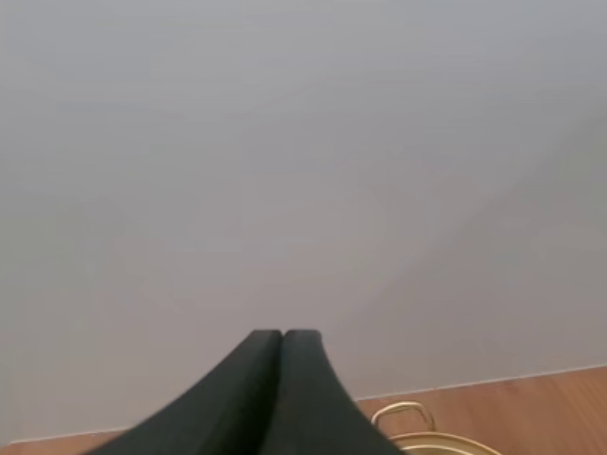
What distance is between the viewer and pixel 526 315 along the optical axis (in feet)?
1.778

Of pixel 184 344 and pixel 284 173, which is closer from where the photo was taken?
pixel 284 173

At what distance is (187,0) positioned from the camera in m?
0.399

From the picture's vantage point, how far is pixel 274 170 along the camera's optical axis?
1.523 ft

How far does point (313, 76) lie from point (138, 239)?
0.670 feet

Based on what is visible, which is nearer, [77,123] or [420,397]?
[77,123]

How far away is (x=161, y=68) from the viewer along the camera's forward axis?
1.385ft

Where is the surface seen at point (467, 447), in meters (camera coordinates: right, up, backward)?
(0.126, -0.169, -0.429)

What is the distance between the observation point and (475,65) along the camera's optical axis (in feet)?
1.395

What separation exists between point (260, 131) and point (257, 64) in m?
0.053

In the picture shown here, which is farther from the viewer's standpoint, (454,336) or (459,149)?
(454,336)

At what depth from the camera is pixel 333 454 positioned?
67 millimetres

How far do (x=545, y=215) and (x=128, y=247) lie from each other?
0.367 meters

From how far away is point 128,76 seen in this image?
424mm

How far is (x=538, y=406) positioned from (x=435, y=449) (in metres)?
0.171

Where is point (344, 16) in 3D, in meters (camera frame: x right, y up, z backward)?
(0.030, 0.154, -0.406)

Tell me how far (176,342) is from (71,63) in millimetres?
267

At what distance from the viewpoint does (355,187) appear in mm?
473

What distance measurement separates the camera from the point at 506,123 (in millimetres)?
448

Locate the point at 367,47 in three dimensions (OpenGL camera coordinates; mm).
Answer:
(48, 135, -417)

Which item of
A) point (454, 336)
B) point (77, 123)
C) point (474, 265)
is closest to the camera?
point (77, 123)

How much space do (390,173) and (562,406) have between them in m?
0.295

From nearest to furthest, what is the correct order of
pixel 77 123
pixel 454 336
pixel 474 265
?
1. pixel 77 123
2. pixel 474 265
3. pixel 454 336
